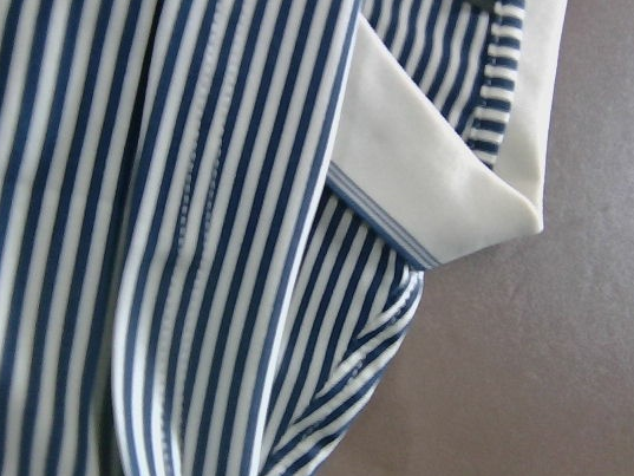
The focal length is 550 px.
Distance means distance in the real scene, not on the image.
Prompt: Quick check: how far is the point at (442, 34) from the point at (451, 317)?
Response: ~89 mm

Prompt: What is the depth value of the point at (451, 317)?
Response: ~180 mm

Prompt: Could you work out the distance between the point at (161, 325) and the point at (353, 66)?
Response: ~90 mm

